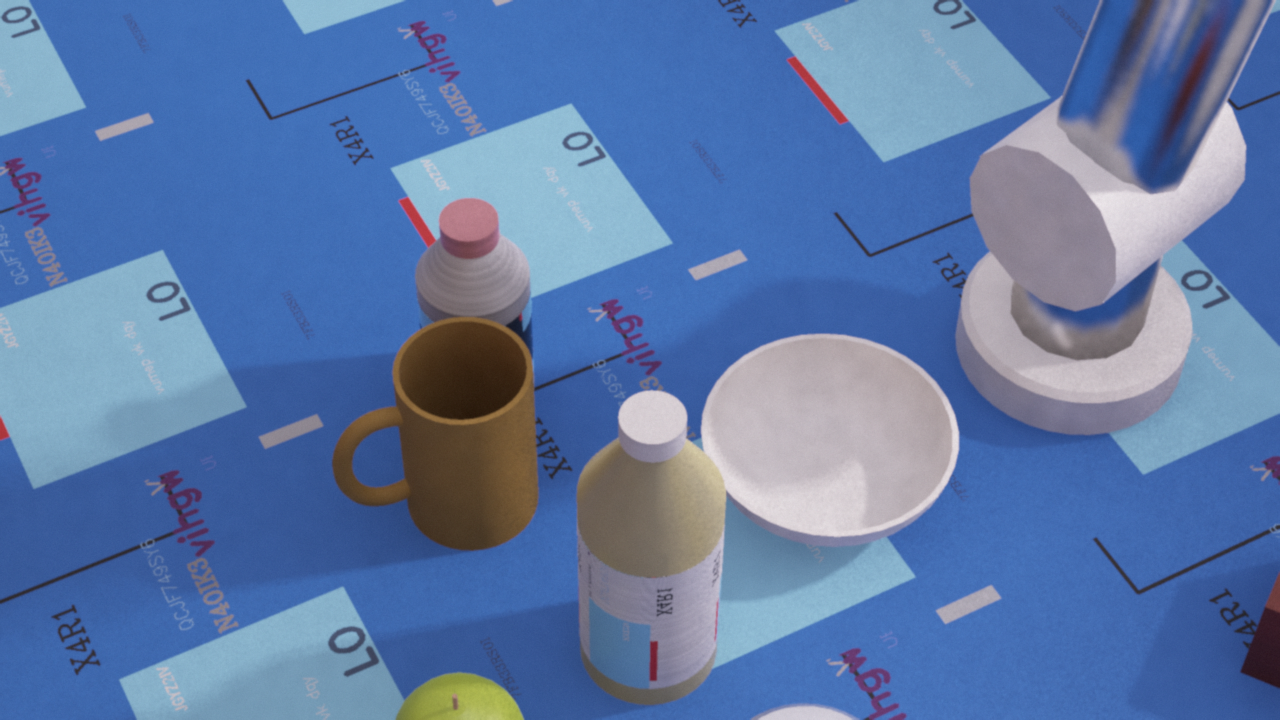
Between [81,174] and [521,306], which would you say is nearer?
[521,306]

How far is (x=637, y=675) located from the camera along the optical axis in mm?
1119

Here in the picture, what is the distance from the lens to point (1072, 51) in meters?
1.442

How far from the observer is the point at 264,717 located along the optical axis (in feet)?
3.716

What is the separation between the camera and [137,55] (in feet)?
4.704

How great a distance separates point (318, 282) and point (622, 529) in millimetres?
347

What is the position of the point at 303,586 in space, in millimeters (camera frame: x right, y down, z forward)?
(-171, 115, 1182)

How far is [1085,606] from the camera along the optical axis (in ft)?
3.864

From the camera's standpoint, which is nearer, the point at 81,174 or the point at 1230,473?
the point at 1230,473

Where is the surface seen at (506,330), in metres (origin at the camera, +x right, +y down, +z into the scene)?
(-0.066, -0.015, 1.155)

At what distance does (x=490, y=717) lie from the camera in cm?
107.0

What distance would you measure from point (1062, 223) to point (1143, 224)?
0.039 metres

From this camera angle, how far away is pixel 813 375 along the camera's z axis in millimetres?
1247

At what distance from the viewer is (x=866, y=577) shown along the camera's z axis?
3.898ft

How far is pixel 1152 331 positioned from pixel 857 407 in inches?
6.46

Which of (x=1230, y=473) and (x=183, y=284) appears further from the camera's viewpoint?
(x=183, y=284)

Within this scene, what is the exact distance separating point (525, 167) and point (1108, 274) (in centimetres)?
38.5
